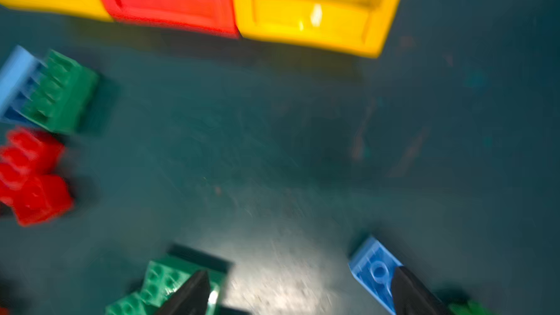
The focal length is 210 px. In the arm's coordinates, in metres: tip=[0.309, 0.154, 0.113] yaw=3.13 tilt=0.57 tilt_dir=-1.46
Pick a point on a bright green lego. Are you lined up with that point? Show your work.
Bright green lego: at (56, 105)
Going straight down, the gripper lands at: (297, 232)
Gap right in the picture ≈ -0.224 m
Gap up in the picture ≈ 0.109 m
Picture right, in the arm's axes = (cos(yaw), sin(yaw)) = (cos(3.13), sin(3.13)) = (-1.000, 0.012)
Picture up, in the arm's axes = (-sin(yaw), cos(yaw)) = (-0.012, -1.000)
Move = gap right · picture right + gap up · picture up = -0.224 · (-1.000, 0.012) + 0.109 · (-0.012, -1.000) = (0.223, -0.112) m
Goal = tip + move = (0.309, 0.154) + (0.223, -0.112) = (0.532, 0.042) m
Length of the move = √(0.223² + (-0.112)²) = 0.250 m
Lined up (within 0.02 m)? 0.250 ≥ 0.02, so no
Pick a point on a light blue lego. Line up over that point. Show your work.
Light blue lego: at (374, 264)
Going straight down, the gripper lands at: (297, 232)
Gap right in the picture ≈ 0.061 m
Gap up in the picture ≈ -0.018 m
Picture right, in the arm's axes = (cos(yaw), sin(yaw)) = (cos(3.13), sin(3.13)) = (-1.000, 0.012)
Picture up, in the arm's axes = (-sin(yaw), cos(yaw)) = (-0.012, -1.000)
Move = gap right · picture right + gap up · picture up = 0.061 · (-1.000, 0.012) + (-0.018) · (-0.012, -1.000) = (-0.061, 0.019) m
Goal = tip + move = (0.309, 0.154) + (-0.061, 0.019) = (0.248, 0.173) m
Length of the move = √((-0.061)² + 0.019²) = 0.064 m
Lined up before moving (within 0.02 m)? 0.064 ≥ 0.02, so no
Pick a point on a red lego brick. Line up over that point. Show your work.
Red lego brick: at (43, 200)
Going straight down, the gripper lands at: (297, 232)
Gap right in the picture ≈ -0.226 m
Gap up in the picture ≈ 0.027 m
Picture right, in the arm's axes = (cos(yaw), sin(yaw)) = (cos(3.13), sin(3.13)) = (-1.000, 0.012)
Picture up, in the arm's axes = (-sin(yaw), cos(yaw)) = (-0.012, -1.000)
Move = gap right · picture right + gap up · picture up = -0.226 · (-1.000, 0.012) + 0.027 · (-0.012, -1.000) = (0.226, -0.030) m
Goal = tip + move = (0.309, 0.154) + (0.226, -0.030) = (0.535, 0.124) m
Length of the move = √(0.226² + (-0.030)²) = 0.228 m
Lined up before moving (within 0.02 m)? 0.228 ≥ 0.02, so no
